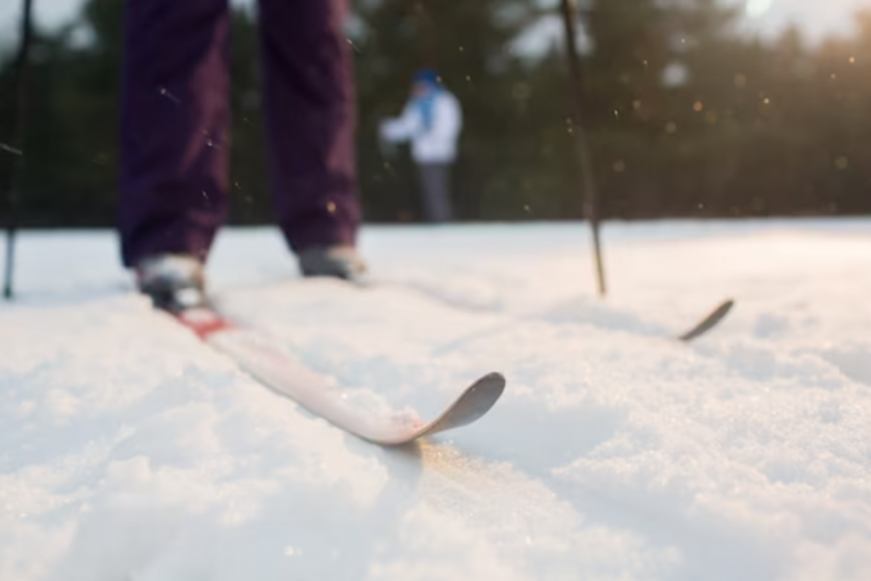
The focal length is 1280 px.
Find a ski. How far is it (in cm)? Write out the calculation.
Location: (325, 393)
Edges: (170, 314), (483, 415)
Size in pixels = √((483 − 170)² + (415 − 314)²) = 329 px
Actual size ≈ 56.0 cm
Distance = focal length × actual size / size in pixels = 1280 × 56.0 / 329 = 217.9 cm
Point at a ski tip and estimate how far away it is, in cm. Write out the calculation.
Location: (708, 322)
Edges: (683, 341), (734, 301)
Size in pixels = √((734 − 683)² + (341 − 301)²) = 65 px
Actual size ≈ 12.4 cm
Distance = focal length × actual size / size in pixels = 1280 × 12.4 / 65 = 244.2 cm
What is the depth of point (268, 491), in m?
1.808
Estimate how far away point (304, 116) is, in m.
3.220
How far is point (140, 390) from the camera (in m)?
2.129
